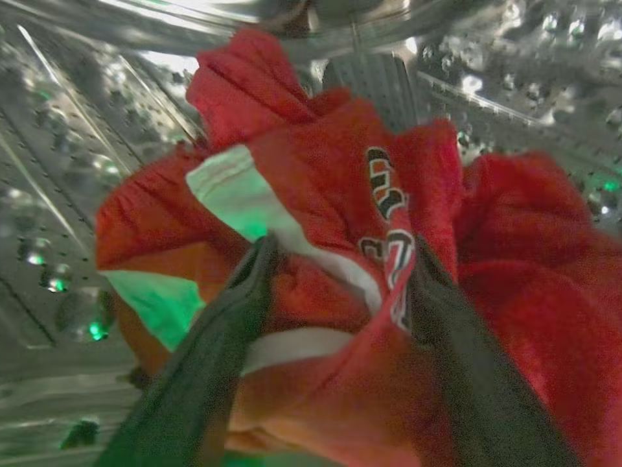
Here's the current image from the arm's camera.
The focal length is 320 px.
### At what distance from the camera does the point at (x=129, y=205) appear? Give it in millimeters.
about 143 millimeters

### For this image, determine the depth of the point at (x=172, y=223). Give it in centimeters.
about 13.5 centimeters

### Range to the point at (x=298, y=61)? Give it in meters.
about 0.271 meters

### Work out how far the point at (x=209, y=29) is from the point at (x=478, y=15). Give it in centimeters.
about 21.5 centimeters

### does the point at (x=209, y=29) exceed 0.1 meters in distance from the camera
yes

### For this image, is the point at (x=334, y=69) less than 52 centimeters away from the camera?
yes

